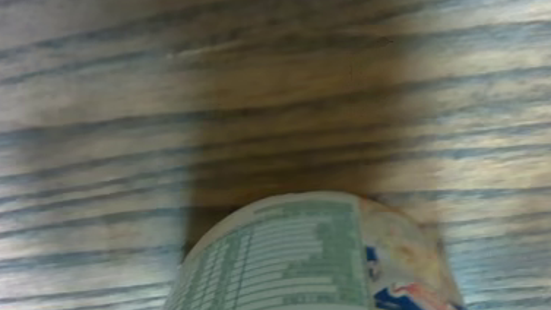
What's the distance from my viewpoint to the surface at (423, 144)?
10.0 centimeters.
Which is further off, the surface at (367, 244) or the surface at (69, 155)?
The surface at (69, 155).
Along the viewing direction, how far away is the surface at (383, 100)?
9.7 centimeters.
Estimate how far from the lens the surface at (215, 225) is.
10.8 centimeters.
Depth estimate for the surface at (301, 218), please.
9.2 centimeters.
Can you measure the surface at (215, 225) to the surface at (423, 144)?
4.9 centimeters.
